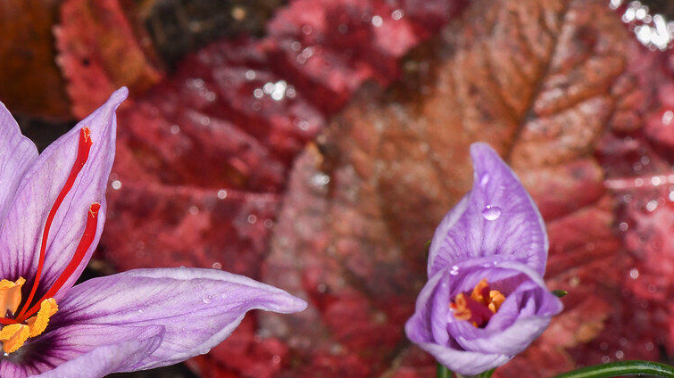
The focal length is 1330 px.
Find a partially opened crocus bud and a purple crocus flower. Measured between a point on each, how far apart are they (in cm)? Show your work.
Partially opened crocus bud: at (486, 275), depth ≈ 16.0 cm
Purple crocus flower: at (12, 257), depth ≈ 16.7 cm
Difference across the image ≈ 5.8 cm
Depth difference = 16.7 − 16.0 = 0.7 cm
Straight-line distance = √(difference across the image² + depth difference²) = √(5.8² + 0.7²) = 5.8 cm
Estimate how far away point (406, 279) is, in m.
0.214
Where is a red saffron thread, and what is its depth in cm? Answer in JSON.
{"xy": [55, 207], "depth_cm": 16.1}
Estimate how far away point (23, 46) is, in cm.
22.5
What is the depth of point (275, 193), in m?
0.224
